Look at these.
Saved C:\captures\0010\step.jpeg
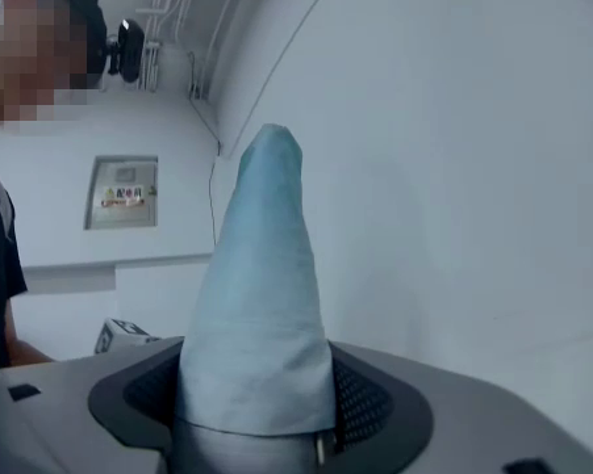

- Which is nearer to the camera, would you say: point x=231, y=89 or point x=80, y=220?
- Point x=80, y=220
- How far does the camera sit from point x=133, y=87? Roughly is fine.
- 1128 mm
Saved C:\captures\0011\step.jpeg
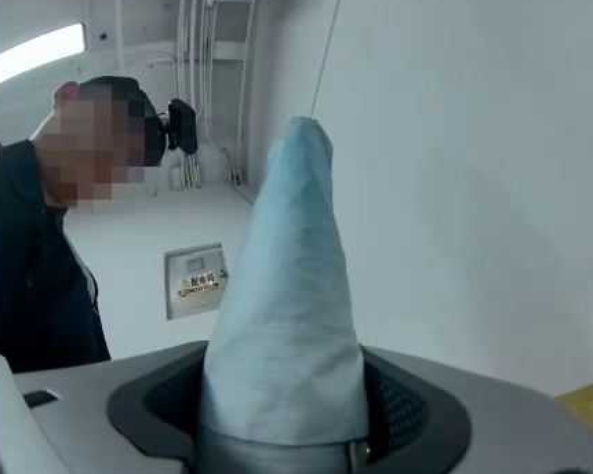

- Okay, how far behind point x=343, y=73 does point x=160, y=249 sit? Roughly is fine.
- 713 mm
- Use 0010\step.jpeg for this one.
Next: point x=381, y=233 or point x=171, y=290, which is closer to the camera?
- Point x=381, y=233
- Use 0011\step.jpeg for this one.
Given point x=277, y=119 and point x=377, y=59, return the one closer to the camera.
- Point x=377, y=59
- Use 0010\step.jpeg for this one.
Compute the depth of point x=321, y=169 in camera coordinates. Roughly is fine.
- 623 mm
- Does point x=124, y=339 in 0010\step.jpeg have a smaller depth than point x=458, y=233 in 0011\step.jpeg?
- Yes
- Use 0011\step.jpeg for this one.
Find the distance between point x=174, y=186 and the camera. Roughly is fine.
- 1874 mm
